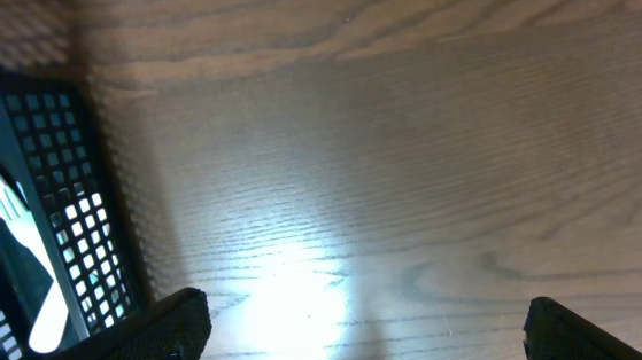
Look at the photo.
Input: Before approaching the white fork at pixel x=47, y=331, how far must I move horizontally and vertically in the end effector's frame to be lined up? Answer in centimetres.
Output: left: 26.7 and down: 17.0
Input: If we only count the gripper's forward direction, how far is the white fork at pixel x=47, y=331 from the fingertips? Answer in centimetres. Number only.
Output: 15.7
